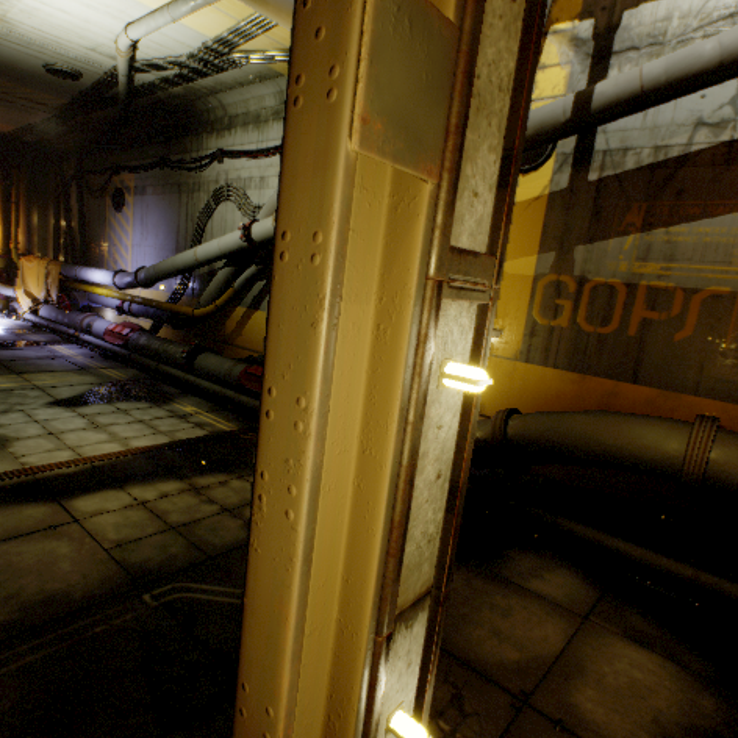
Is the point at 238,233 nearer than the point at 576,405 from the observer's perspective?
No

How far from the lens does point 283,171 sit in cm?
149

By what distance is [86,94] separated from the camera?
42.3 ft

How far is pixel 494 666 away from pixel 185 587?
2.79m

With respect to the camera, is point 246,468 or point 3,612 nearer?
point 3,612

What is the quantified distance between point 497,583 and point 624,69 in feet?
23.1

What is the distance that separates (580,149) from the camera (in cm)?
763

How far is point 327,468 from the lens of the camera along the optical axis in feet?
6.05

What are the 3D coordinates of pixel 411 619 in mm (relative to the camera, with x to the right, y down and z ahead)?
(200, 1212, 2439)

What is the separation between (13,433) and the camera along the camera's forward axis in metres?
7.53

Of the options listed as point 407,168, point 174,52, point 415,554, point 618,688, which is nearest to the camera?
point 407,168

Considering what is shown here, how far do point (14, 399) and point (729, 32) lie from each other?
1197cm

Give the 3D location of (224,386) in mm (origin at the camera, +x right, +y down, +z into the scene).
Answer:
(-3408, 416, 11481)

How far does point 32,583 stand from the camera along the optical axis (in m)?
4.26

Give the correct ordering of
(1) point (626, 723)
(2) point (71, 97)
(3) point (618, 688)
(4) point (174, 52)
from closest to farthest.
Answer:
(1) point (626, 723), (3) point (618, 688), (4) point (174, 52), (2) point (71, 97)

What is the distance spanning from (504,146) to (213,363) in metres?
10.5

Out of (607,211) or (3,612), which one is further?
(607,211)

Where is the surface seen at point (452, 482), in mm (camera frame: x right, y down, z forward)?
(393, 543, 2435)

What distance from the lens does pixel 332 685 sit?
83.1 inches

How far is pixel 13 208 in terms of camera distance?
19.1m

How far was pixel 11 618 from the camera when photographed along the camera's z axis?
151 inches

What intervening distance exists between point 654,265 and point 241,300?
9.19 m

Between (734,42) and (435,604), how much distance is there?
6.47 m
